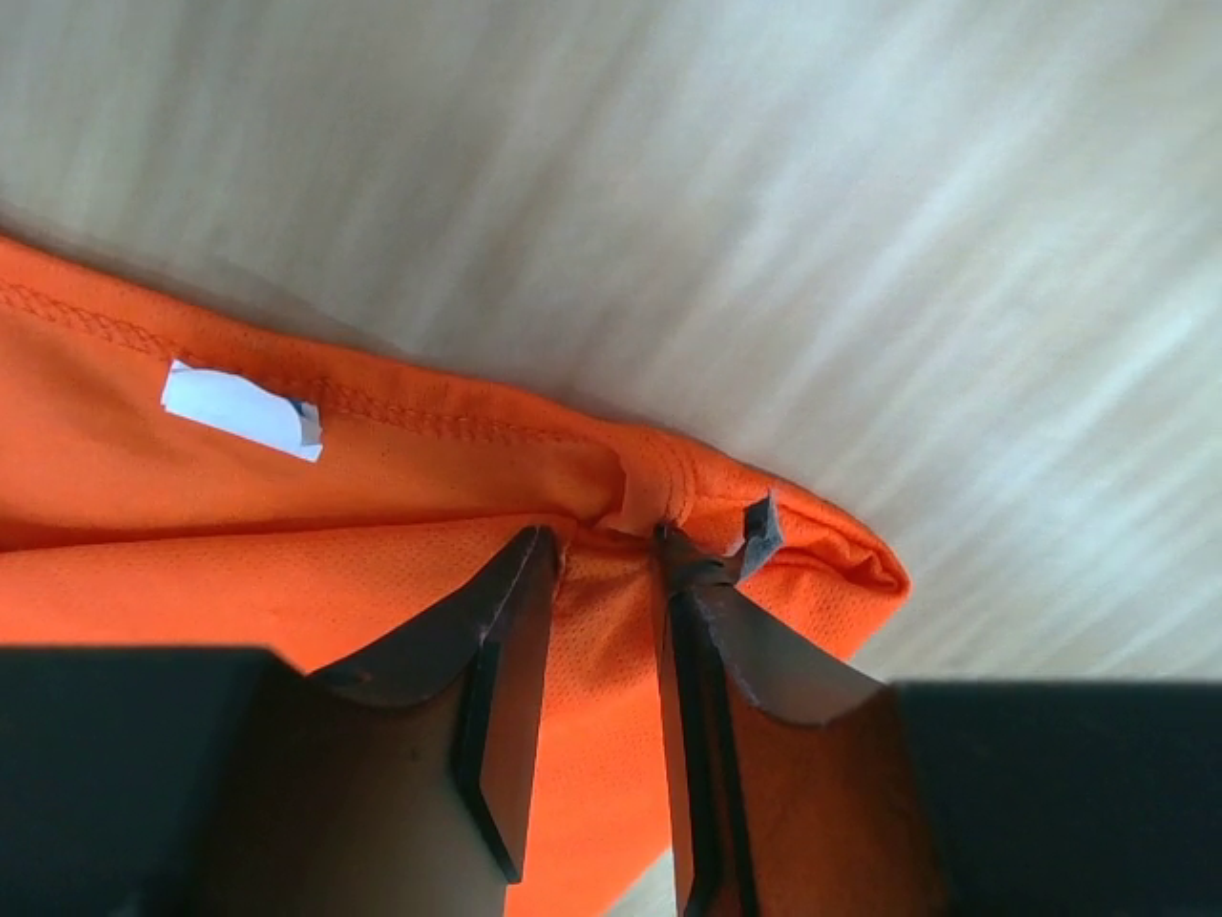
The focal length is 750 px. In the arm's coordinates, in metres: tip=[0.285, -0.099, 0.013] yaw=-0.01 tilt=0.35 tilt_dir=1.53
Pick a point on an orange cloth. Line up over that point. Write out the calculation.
Orange cloth: at (155, 526)
Where the gripper would land: (599, 544)
Gap right in the image ≈ -0.091 m
Gap up in the image ≈ 0.002 m
Image right, in the arm's axes = (cos(yaw), sin(yaw)) = (cos(-0.01), sin(-0.01)) = (1.000, -0.010)
Image up, in the arm's axes = (-sin(yaw), cos(yaw)) = (0.010, 1.000)
Move = gap right × image right + gap up × image up = -0.091 × (1.000, -0.010) + 0.002 × (0.010, 1.000) = (-0.091, 0.003) m
Goal = tip + move = (0.285, -0.099) + (-0.091, 0.003) = (0.194, -0.096) m
Length of the move = √((-0.091)² + 0.003²) = 0.091 m
Lined up before moving (within 0.02 m)? 0.091 ≥ 0.02, so no
